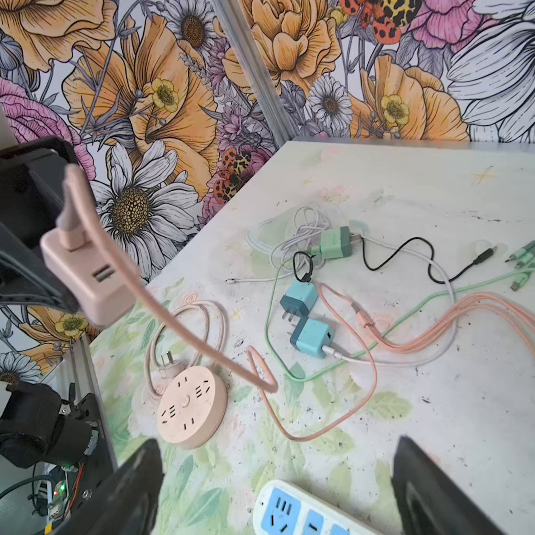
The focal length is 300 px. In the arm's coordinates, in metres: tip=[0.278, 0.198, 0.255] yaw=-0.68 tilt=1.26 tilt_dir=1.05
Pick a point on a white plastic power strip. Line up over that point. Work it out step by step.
White plastic power strip: pixel (290, 511)
Spot straight below the gripper: (406, 534)
Error right in the image ≈ -0.096 m
Error up in the image ≈ 0.019 m
Image right, in the arm's axes = (cos(yaw), sin(yaw)) = (cos(-0.68), sin(-0.68)) = (0.778, -0.629)
Image up, in the arm's axes = (-sin(yaw), cos(yaw)) = (0.629, 0.778)
Move = error right · image right + error up · image up = -0.096 · (0.778, -0.629) + 0.019 · (0.629, 0.778) = (-0.063, 0.075) m
New position = tip + move = (0.278, 0.198) + (-0.063, 0.075) = (0.215, 0.273) m
Distance to move = √((-0.063)² + 0.075²) = 0.098 m
Lined up before moving (within 0.02 m)? 0.098 ≥ 0.02, so no
